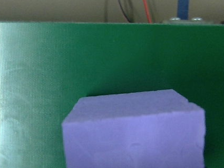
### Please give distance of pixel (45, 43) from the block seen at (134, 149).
About 9 centimetres apart.

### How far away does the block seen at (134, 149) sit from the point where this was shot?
Its depth is about 11 centimetres.

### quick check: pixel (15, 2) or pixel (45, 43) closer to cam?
Closer: pixel (45, 43)

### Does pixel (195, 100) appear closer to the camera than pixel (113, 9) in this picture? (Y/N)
Y

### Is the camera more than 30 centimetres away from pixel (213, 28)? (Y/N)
N

